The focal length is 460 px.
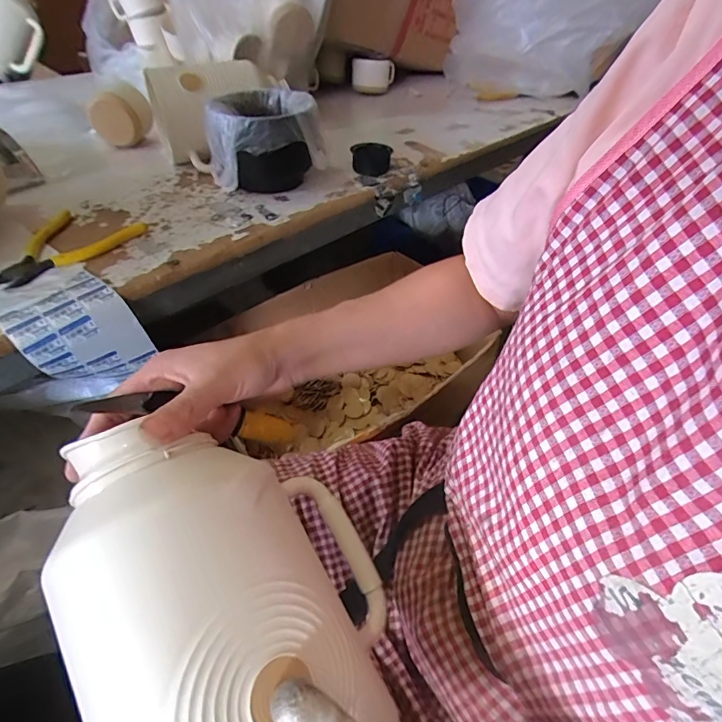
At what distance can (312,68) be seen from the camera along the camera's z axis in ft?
3.241

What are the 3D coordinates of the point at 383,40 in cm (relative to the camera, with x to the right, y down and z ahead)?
(5.1, -73.7, 104.9)

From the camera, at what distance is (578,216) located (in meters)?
0.250

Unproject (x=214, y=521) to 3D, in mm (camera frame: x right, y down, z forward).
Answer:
(-74, 81, 229)

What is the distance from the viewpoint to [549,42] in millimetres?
910

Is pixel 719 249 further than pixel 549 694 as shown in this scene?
No

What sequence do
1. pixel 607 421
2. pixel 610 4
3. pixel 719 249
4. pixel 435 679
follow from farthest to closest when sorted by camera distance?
pixel 610 4 > pixel 435 679 > pixel 607 421 > pixel 719 249

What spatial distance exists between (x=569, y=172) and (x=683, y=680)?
0.255 meters

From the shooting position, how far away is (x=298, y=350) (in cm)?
34.6

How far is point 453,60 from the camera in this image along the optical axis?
116.7 centimetres

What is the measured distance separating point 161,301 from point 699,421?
1.693 feet

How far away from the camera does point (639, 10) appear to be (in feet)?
2.918

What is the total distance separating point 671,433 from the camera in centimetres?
17.4

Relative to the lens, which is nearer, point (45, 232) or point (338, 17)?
point (45, 232)

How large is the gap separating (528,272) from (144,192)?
0.601m

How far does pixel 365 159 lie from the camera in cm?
74.4

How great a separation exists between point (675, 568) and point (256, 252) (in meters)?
0.540

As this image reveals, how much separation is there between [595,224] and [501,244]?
4.43 inches

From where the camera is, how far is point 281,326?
1.147 ft

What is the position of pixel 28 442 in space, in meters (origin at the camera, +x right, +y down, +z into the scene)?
(-0.482, 0.118, 0.661)

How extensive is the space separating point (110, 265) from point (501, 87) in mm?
1058

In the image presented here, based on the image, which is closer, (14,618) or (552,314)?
(552,314)

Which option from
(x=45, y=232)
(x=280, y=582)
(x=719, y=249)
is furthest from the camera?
(x=45, y=232)
